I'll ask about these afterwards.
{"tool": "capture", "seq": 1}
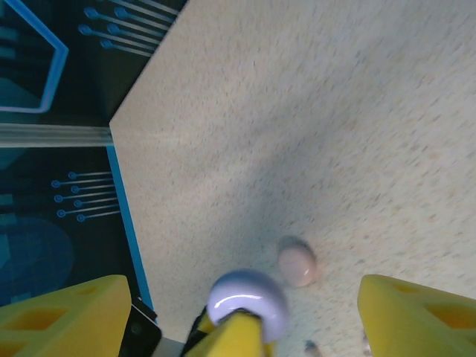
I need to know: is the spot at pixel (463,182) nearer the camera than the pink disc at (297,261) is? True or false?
true
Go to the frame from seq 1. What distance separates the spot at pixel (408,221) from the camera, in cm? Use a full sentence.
The spot at pixel (408,221) sits 26.3 cm from the camera.
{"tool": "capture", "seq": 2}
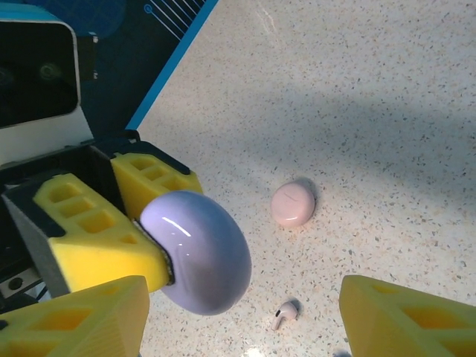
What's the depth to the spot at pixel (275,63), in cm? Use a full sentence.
The depth of the spot at pixel (275,63) is 44.2 cm.
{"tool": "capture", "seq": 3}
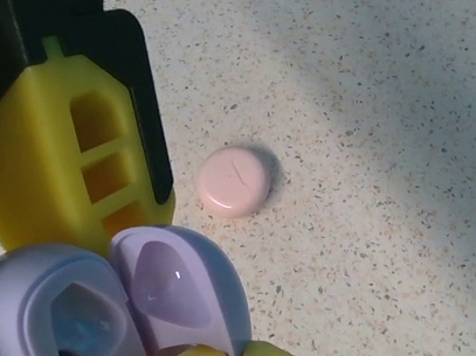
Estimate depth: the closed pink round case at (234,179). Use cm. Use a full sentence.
The distance from the camera to the closed pink round case at (234,179) comes out to 30.2 cm.
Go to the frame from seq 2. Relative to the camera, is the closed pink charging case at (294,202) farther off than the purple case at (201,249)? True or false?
true
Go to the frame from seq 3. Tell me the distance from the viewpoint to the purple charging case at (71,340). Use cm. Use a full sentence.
The picture puts the purple charging case at (71,340) at a depth of 7.4 cm.
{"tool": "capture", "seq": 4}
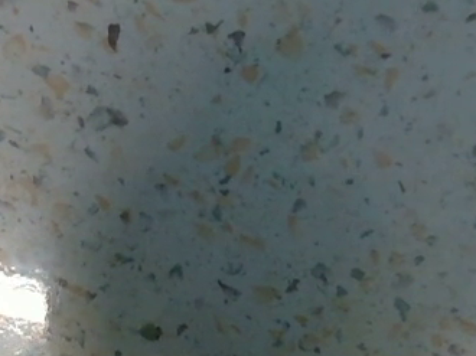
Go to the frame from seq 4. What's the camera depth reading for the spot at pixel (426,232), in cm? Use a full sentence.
The camera depth at the spot at pixel (426,232) is 9.1 cm.
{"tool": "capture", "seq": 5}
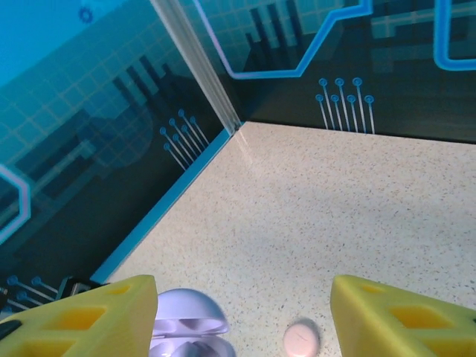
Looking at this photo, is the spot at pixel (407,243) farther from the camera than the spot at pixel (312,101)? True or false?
false
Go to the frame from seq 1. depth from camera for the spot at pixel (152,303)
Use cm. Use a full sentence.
The distance from the camera to the spot at pixel (152,303) is 65.8 cm.
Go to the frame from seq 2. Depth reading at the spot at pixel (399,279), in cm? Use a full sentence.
The estimated depth of the spot at pixel (399,279) from the camera is 23.9 cm.
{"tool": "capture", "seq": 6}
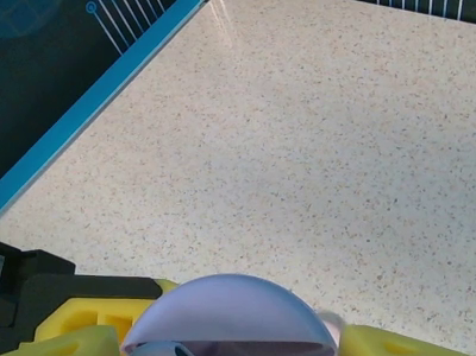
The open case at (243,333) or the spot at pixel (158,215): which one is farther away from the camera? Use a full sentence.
As for the open case at (243,333) and the spot at pixel (158,215), the farther away is the spot at pixel (158,215).
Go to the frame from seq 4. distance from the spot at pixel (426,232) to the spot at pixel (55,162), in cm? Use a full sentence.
A straight line from the spot at pixel (426,232) to the spot at pixel (55,162) would be 5.9 cm long.
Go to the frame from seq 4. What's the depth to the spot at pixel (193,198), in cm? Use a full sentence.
The range from the camera to the spot at pixel (193,198) is 8.8 cm.
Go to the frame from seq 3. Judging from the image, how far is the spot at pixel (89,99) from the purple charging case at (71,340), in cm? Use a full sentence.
The spot at pixel (89,99) and the purple charging case at (71,340) sit about 4.2 cm from each other.
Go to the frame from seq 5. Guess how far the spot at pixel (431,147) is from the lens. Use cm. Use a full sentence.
The camera is separated from the spot at pixel (431,147) by 53.7 cm.
